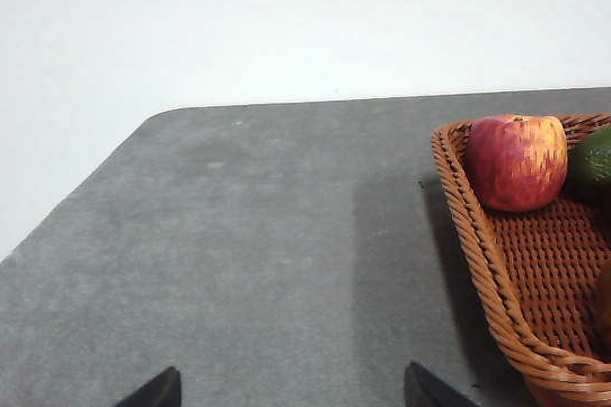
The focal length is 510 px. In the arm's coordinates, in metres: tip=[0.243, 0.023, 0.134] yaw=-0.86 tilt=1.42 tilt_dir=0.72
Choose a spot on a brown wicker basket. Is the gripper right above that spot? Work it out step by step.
Brown wicker basket: at (536, 262)
Spot straight below the gripper: below the picture
Gap right in the picture ≈ 0.150 m
Gap up in the picture ≈ 0.197 m
Picture right, in the arm's axes = (cos(yaw), sin(yaw)) = (cos(-0.86), sin(-0.86)) = (0.652, -0.758)
Picture up, in the arm's axes = (-sin(yaw), cos(yaw)) = (0.758, 0.652)
Move = gap right × picture right + gap up × picture up = 0.150 × (0.652, -0.758) + 0.197 × (0.758, 0.652) = (0.247, 0.015) m
Target = tip + move = (0.243, 0.023) + (0.247, 0.015) = (0.490, 0.038) m
Length of the move = √(0.247² + 0.015²) = 0.247 m
Lined up (within 0.02 m)? 0.247 ≥ 0.02, so no
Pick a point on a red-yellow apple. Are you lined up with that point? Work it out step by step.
Red-yellow apple: at (515, 168)
Spot straight below the gripper: below the picture
Gap right in the picture ≈ 0.150 m
Gap up in the picture ≈ 0.246 m
Picture right, in the arm's axes = (cos(yaw), sin(yaw)) = (cos(-0.86), sin(-0.86)) = (0.652, -0.758)
Picture up, in the arm's axes = (-sin(yaw), cos(yaw)) = (0.758, 0.652)
Move = gap right × picture right + gap up × picture up = 0.150 × (0.652, -0.758) + 0.246 × (0.758, 0.652) = (0.284, 0.047) m
Target = tip + move = (0.243, 0.023) + (0.284, 0.047) = (0.527, 0.070) m
Length of the move = √(0.284² + 0.047²) = 0.288 m
Lined up (within 0.02 m)? 0.288 ≥ 0.02, so no
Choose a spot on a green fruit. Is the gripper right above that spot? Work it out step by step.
Green fruit: at (610, 149)
Spot straight below the gripper: below the picture
Gap right in the picture ≈ 0.220 m
Gap up in the picture ≈ 0.260 m
Picture right, in the arm's axes = (cos(yaw), sin(yaw)) = (cos(-0.86), sin(-0.86)) = (0.652, -0.758)
Picture up, in the arm's axes = (-sin(yaw), cos(yaw)) = (0.758, 0.652)
Move = gap right × picture right + gap up × picture up = 0.220 × (0.652, -0.758) + 0.260 × (0.758, 0.652) = (0.341, 0.003) m
Target = tip + move = (0.243, 0.023) + (0.341, 0.003) = (0.584, 0.026) m
Length of the move = √(0.341² + 0.003²) = 0.341 m
Lined up (within 0.02 m)? 0.341 ≥ 0.02, so no
